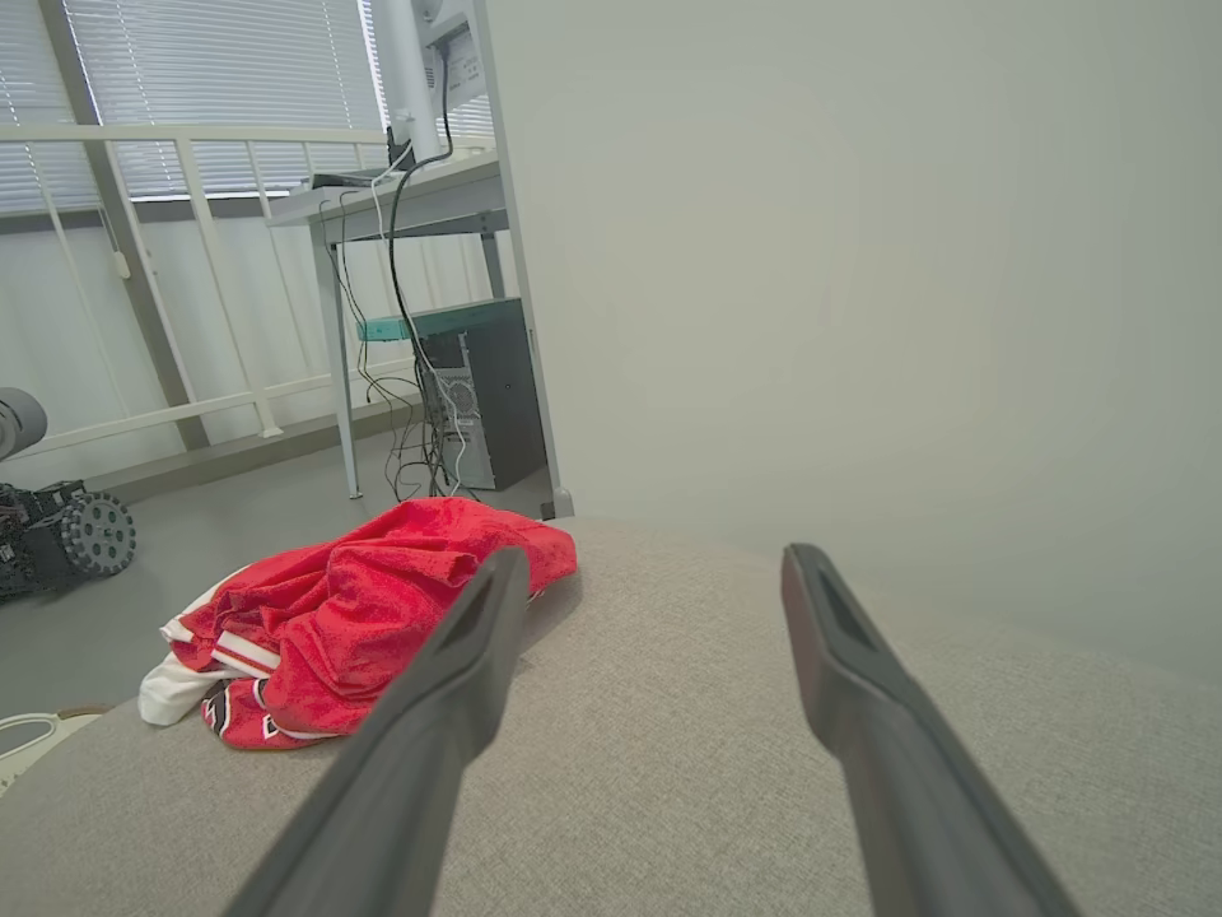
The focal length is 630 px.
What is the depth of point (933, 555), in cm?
66.8
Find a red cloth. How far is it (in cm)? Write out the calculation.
Pixel: (321, 619)
Edge pixels: (205, 717), (493, 508)
Span in the image = √((493 - 205)² + (717 - 508)²) = 356 px
Actual span ≈ 19.9 cm
Depth = focal length × actual span / span in the image = 630 × 19.9 / 356 = 35.2 cm
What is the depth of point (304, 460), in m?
2.298
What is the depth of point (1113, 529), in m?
0.548
